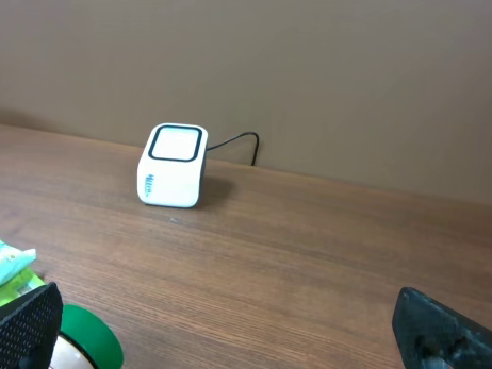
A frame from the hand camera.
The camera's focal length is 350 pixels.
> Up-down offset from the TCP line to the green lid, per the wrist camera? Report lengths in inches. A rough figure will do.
down 5 in
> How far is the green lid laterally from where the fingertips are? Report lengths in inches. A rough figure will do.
left 4 in
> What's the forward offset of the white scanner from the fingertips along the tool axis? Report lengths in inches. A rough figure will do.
14 in
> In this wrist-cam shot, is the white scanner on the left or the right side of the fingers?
left
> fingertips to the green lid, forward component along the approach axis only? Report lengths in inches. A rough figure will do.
4 in
